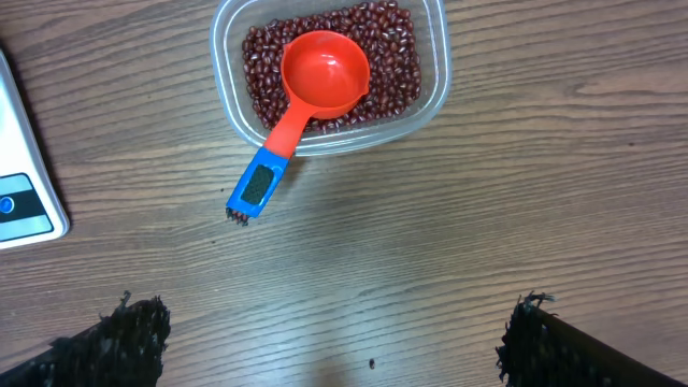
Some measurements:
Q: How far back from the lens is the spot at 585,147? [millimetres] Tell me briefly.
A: The depth of the spot at 585,147 is 325 mm.
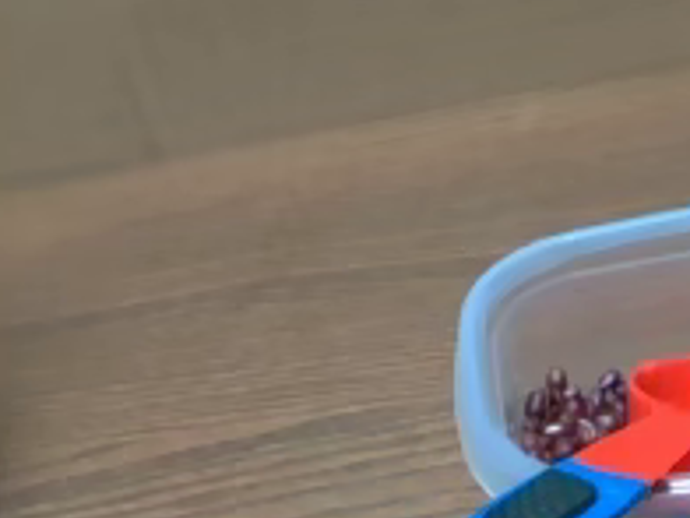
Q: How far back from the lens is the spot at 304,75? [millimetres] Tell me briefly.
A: The depth of the spot at 304,75 is 621 mm.
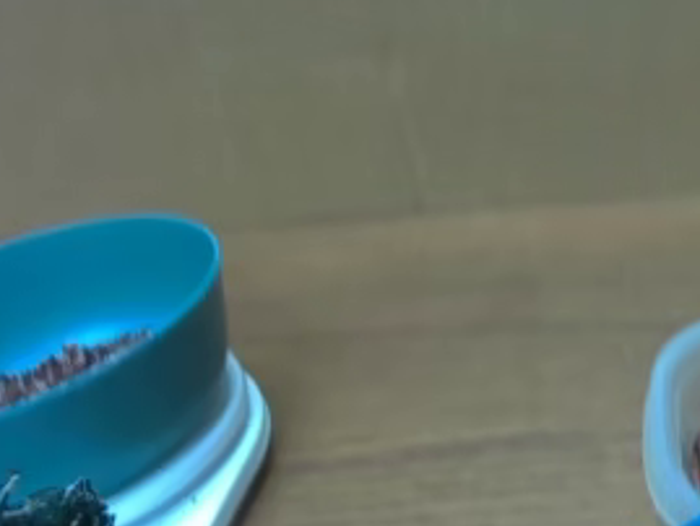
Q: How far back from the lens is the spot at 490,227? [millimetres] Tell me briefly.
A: The depth of the spot at 490,227 is 593 mm.
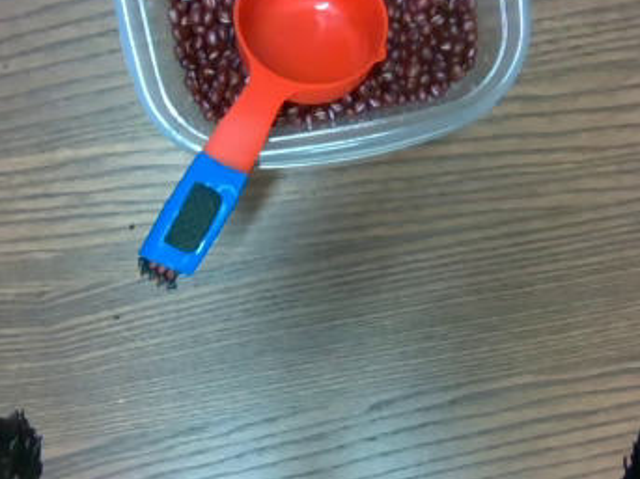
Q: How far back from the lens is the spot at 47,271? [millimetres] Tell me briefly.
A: The depth of the spot at 47,271 is 328 mm.
